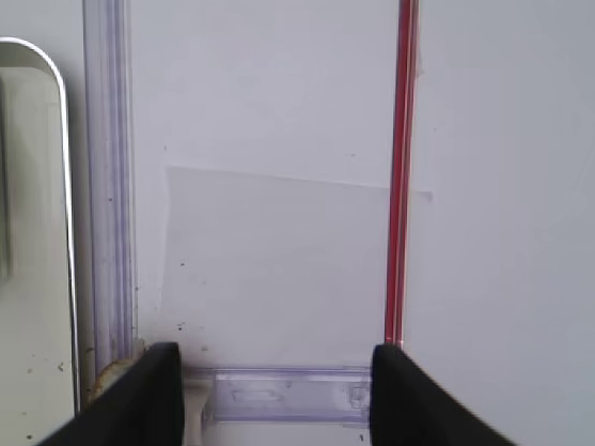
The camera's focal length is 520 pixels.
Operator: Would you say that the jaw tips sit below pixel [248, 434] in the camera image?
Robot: no
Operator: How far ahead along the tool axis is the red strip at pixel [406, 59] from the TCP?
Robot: about 21 cm
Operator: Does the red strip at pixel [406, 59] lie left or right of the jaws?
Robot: right
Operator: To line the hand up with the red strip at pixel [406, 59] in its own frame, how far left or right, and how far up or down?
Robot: right: 7 cm / up: 6 cm
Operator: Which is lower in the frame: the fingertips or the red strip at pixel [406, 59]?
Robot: the fingertips
